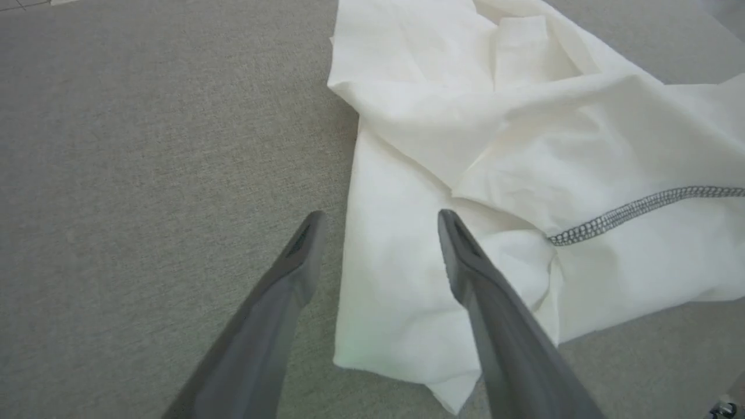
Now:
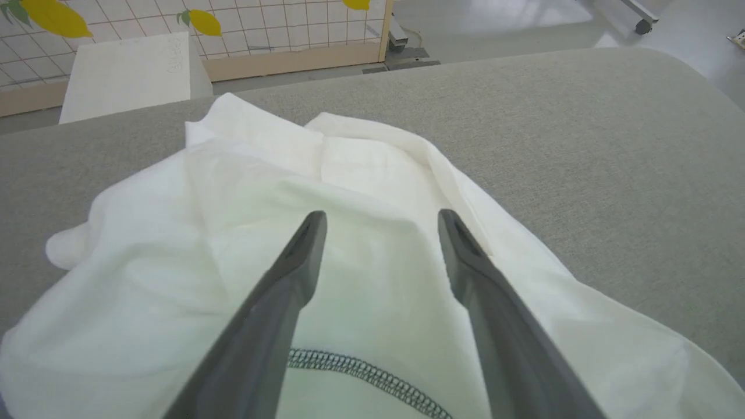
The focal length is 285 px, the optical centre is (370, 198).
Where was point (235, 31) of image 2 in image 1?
out of view
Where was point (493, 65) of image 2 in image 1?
out of view
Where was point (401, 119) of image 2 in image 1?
out of view
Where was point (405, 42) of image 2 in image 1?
out of view
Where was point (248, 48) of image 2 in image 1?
out of view
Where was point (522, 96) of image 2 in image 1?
out of view
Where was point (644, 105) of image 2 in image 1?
out of view
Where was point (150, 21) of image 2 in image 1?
out of view
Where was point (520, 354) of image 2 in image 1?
on the gripper
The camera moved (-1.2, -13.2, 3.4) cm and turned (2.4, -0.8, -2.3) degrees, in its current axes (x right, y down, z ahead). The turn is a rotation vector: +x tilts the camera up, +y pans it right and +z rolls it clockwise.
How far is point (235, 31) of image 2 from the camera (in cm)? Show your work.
Same point in image 1: out of view, so can't triangulate
Estimated depth ≈ 62.3 cm
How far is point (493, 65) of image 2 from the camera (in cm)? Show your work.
Same point in image 1: out of view, so can't triangulate
Estimated depth ≈ 30.7 cm
